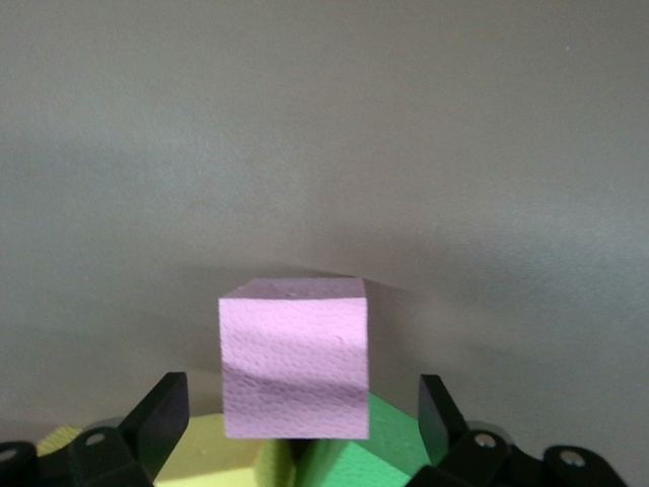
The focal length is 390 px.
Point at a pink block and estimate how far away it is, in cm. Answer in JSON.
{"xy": [294, 334], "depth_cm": 15.9}
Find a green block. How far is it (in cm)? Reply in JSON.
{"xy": [383, 461], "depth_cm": 16.3}
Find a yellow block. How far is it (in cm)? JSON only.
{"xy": [206, 459], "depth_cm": 18.3}
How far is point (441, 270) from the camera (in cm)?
21.6
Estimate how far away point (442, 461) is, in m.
0.092
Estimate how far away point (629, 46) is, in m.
0.202
